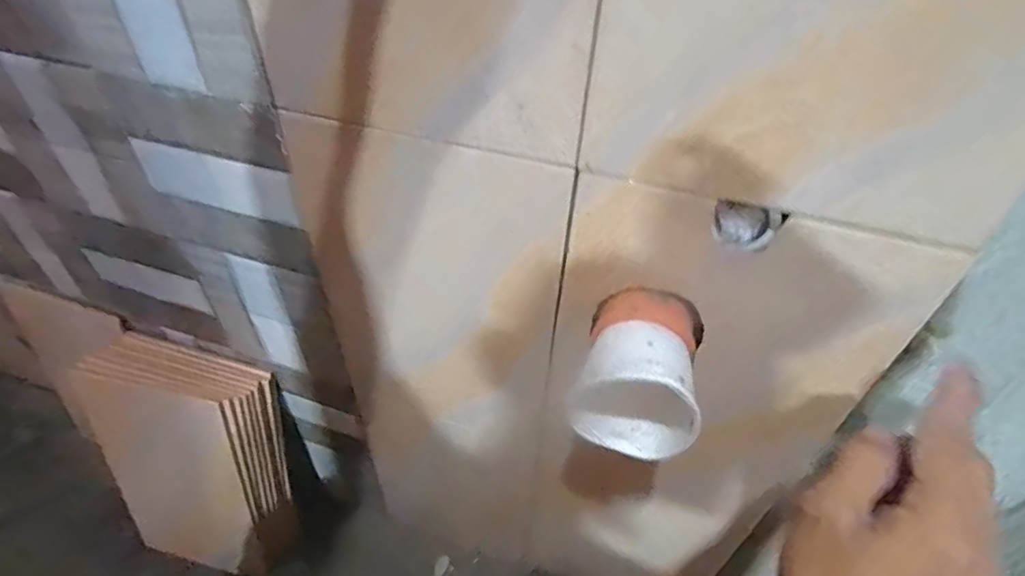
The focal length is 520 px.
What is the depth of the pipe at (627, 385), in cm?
32.1
